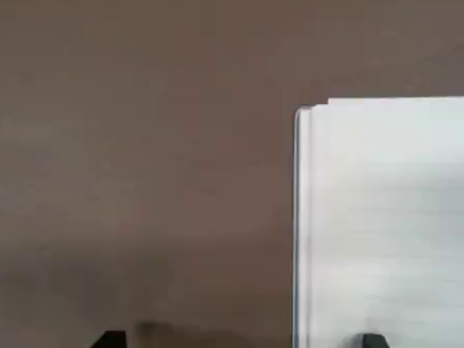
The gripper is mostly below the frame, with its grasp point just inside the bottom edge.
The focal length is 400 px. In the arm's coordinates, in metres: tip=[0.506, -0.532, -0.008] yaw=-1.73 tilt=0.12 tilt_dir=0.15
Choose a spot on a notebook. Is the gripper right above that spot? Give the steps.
Notebook: pixel (444, 210)
Where the gripper would land: (246, 338)
Error right in the picture ≈ 0.071 m
Error up in the picture ≈ 0.050 m
Picture right, in the arm's axes = (cos(yaw), sin(yaw)) = (cos(-1.73), sin(-1.73)) = (-0.159, -0.987)
Picture up, in the arm's axes = (-sin(yaw), cos(yaw)) = (0.987, -0.159)
Move = error right * picture right + error up * picture up = 0.071 * (-0.159, -0.987) + 0.050 * (0.987, -0.159) = (0.038, -0.078) m
New position = tip + move = (0.506, -0.532) + (0.038, -0.078) = (0.544, -0.610) m
Length of the move = sqrt(0.038^2 + (-0.078)^2) = 0.087 m
Lined up (within 0.02 m)? 0.087 >= 0.02, so no
